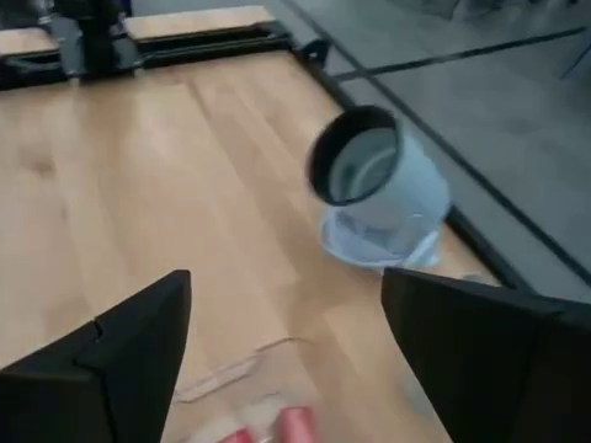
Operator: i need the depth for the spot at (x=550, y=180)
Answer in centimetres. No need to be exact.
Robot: Roughly 216 cm.
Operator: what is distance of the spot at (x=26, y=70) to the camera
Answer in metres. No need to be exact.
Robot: 0.60 m.
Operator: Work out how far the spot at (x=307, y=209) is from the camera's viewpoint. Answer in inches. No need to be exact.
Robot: About 22 in.
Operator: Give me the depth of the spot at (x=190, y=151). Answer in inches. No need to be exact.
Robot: 23 in.
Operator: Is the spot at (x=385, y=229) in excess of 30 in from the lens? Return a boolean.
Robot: false
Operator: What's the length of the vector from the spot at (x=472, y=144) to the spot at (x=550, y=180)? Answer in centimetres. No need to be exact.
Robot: Just about 41 cm.
